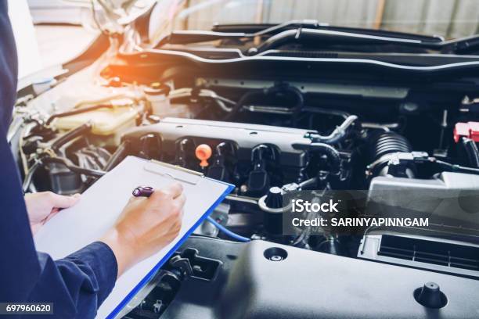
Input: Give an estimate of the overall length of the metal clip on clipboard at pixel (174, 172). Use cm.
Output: About 11.0 centimeters
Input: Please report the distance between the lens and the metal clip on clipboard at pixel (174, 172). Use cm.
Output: About 112.5 centimeters
